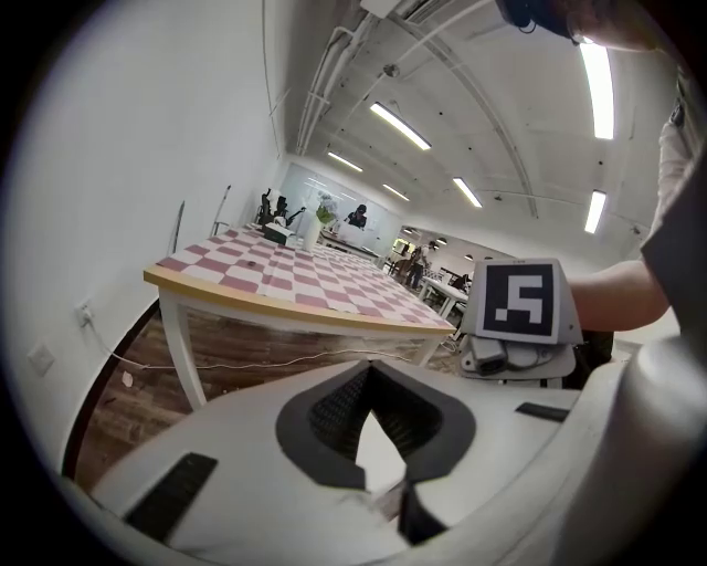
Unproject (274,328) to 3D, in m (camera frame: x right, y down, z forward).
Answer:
(-0.706, 0.358, 1.221)

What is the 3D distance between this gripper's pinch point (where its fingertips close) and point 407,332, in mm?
441

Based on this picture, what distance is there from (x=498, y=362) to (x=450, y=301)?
2124 millimetres

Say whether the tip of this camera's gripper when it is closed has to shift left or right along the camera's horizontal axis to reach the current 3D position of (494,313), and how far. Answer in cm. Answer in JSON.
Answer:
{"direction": "right", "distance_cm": 9.0}

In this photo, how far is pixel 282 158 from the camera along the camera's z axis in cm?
340.7

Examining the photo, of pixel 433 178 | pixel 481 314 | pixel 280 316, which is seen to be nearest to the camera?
pixel 481 314

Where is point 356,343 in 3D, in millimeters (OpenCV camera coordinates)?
(-66, 544, 1487)

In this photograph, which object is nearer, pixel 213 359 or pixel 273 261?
pixel 273 261

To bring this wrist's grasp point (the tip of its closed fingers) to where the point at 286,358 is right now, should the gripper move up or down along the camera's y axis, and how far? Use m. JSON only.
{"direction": "down", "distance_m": 0.450}

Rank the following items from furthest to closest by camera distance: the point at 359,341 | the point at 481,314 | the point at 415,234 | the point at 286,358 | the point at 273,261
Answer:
the point at 415,234 > the point at 359,341 > the point at 286,358 > the point at 273,261 > the point at 481,314

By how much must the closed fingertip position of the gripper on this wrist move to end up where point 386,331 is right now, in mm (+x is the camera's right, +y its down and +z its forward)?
(58, 84, 367)

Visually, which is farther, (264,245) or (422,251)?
(422,251)

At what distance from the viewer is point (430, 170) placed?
3.779 meters

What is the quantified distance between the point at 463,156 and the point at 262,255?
4118mm

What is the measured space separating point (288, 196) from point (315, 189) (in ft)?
2.420

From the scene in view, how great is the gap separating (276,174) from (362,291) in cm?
479.8

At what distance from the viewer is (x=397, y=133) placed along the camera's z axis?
2.850 metres

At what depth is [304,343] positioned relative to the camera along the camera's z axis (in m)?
1.224

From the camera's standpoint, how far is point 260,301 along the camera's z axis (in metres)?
0.318

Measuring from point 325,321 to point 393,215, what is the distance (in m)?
5.150

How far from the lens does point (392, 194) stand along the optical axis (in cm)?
475.8

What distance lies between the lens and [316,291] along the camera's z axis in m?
0.475

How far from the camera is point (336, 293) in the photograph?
20.44 inches

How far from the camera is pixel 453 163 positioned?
304.8cm

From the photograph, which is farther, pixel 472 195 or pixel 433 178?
pixel 433 178

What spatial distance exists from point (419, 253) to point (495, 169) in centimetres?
259.3

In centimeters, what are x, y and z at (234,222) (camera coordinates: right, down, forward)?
(-199.0, -94.7, 214.6)
